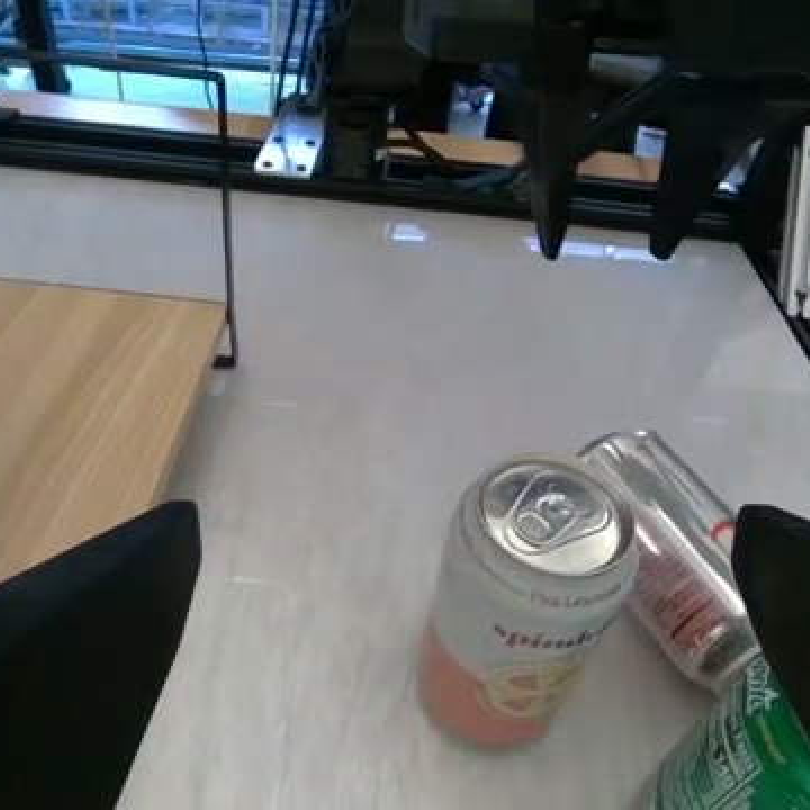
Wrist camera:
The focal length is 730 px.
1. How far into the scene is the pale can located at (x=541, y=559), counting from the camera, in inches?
9
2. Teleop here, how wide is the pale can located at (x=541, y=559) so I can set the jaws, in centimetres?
6
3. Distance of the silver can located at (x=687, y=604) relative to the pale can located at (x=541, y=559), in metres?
0.11
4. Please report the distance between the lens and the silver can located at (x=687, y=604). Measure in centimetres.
30
